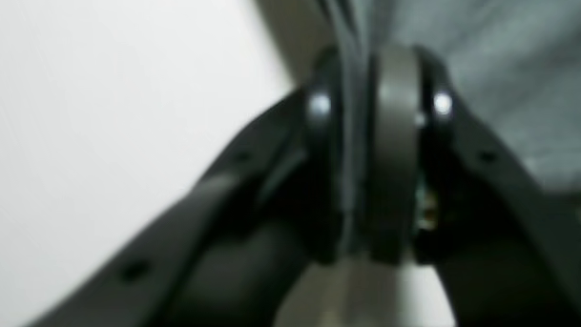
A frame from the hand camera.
What depth does the camera see pixel <293, 9> at? -> 133 millimeters
Estimate how far from the lens pixel <14, 240> is. -> 145 millimeters
Calculate the distance from pixel <87, 108> to pixel <337, 321>. -> 84 millimeters
